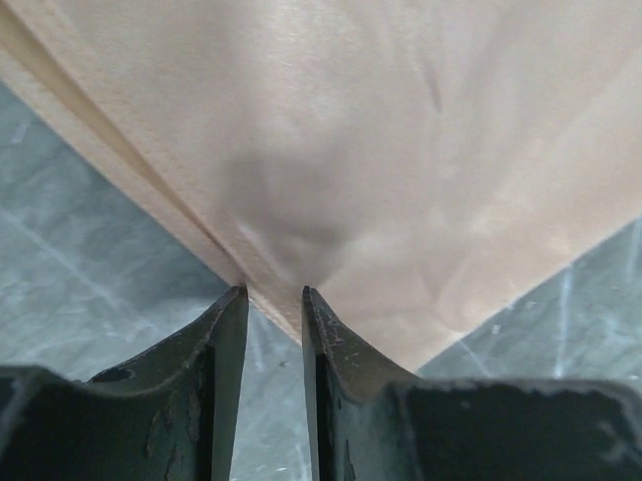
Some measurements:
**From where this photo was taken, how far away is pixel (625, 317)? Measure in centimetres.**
20.7

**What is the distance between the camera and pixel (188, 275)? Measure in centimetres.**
14.2

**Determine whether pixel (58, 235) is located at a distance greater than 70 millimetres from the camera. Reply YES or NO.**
YES

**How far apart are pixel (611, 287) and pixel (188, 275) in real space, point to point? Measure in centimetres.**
17.8

